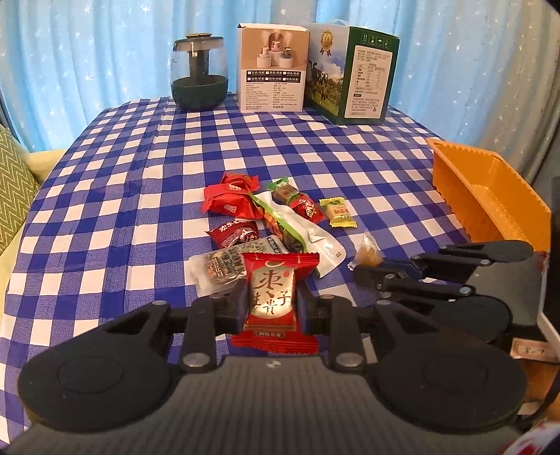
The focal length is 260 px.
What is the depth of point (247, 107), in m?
0.498
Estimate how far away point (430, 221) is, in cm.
29.7
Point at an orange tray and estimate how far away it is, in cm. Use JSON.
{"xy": [490, 200], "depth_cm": 35.0}
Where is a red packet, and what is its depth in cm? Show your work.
Position in the image: (222, 198)
Edge pixels: (231, 215), (235, 186)
Span in pixels = √((235 - 231)² + (215 - 186)²) = 29 px
Physical span ≈ 3.2 cm
Depth = focal length × physical span / span in pixels = 260 × 3.2 / 29 = 28.7 cm
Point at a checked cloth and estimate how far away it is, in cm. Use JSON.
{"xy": [115, 223], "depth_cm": 25.8}
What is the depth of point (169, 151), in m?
0.369
